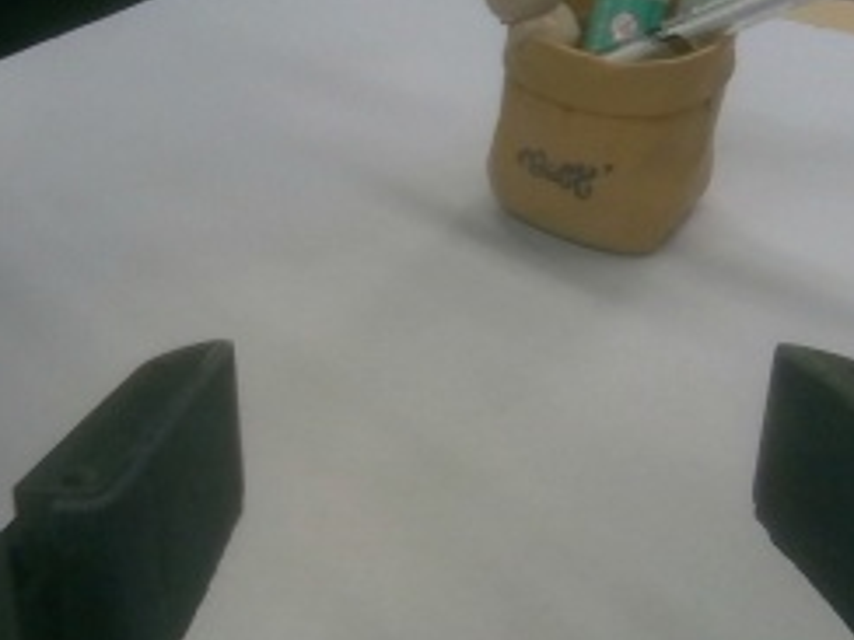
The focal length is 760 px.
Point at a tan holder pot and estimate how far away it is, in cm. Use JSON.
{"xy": [603, 138], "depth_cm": 25.4}
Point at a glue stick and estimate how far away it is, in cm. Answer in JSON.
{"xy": [628, 19], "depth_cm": 26.0}
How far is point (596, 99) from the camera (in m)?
0.246
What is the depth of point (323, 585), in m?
0.201
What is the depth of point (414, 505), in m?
0.217
